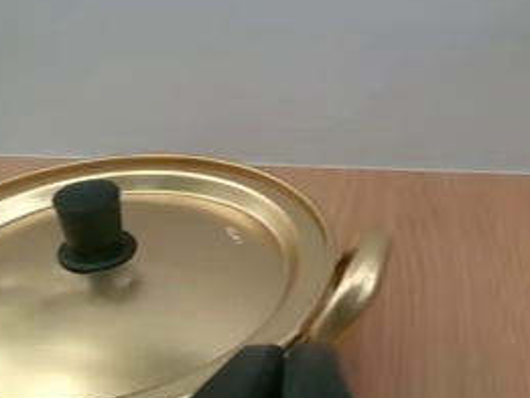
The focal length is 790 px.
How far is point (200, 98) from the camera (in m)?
0.50
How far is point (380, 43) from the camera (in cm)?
46.7
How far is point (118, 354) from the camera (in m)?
0.25
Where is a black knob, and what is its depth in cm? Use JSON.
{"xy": [86, 206], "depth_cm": 26.9}
